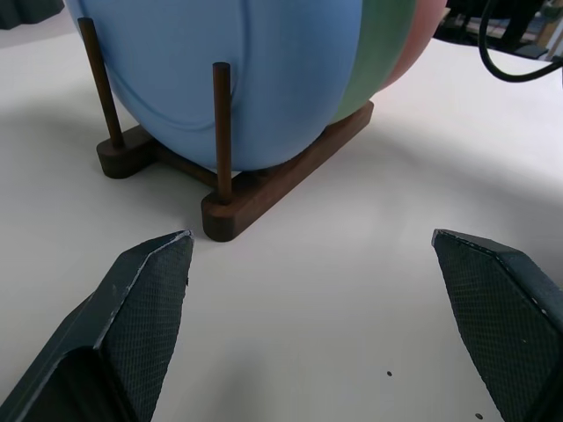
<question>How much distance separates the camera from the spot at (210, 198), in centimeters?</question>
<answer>The camera is separated from the spot at (210, 198) by 20.8 centimeters.</answer>
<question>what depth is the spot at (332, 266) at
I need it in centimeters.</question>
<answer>The distance from the camera to the spot at (332, 266) is 20.0 centimeters.</answer>
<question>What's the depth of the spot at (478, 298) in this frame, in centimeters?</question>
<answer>The camera is separated from the spot at (478, 298) by 7.9 centimeters.</answer>
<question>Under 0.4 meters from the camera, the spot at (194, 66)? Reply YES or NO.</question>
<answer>YES</answer>
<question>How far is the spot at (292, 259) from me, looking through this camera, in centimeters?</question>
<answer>From the lens, the spot at (292, 259) is about 20.2 centimeters away.</answer>
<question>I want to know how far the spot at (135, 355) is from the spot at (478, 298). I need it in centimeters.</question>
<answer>The real-world distance between the spot at (135, 355) and the spot at (478, 298) is approximately 7.5 centimeters.</answer>
